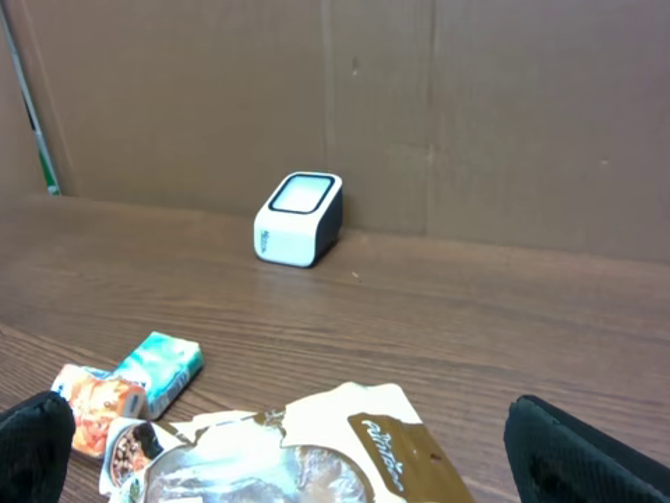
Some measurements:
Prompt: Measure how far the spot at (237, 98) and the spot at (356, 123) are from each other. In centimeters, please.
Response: 19.6 centimetres

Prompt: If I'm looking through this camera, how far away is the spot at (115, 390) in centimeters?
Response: 31.3 centimetres

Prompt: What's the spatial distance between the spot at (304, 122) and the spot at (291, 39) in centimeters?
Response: 11.1 centimetres

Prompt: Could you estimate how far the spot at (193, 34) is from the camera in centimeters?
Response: 66.6 centimetres

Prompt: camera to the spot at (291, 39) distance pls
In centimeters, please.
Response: 61.2 centimetres

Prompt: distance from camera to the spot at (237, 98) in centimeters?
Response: 68.1 centimetres

